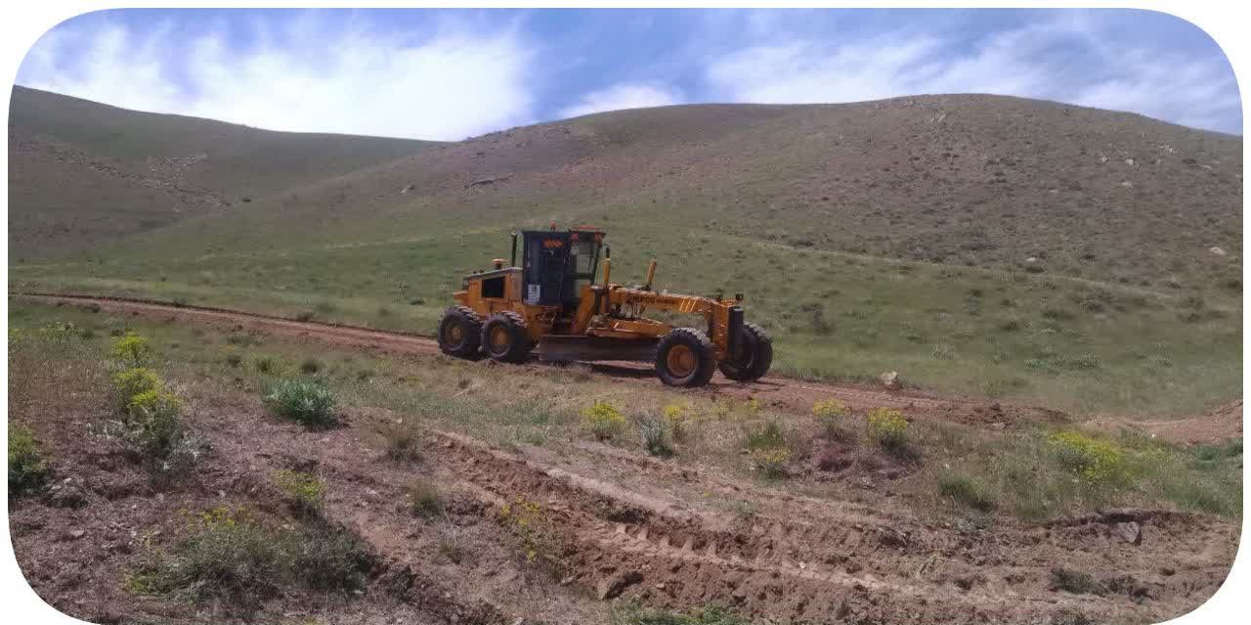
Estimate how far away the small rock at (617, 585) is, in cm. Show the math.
Edges: (597, 597), (642, 574)
True size ≈ 36.6 cm
Size in the image = √((642 - 597)² + (597 - 574)²) = 51 px
Focal length ≈ 890 px
Depth = focal length · true size / size in the image = 890 · 36.6 / 51 = 638.7 cm
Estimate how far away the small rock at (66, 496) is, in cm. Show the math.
Edges: (45, 496), (87, 501)
True size ≈ 28.8 cm
Size in the image = √((87 - 45)² + (501 - 496)²) = 42 px
Depth = focal length · true size / size in the image = 890 · 28.8 / 42 = 610.3 cm
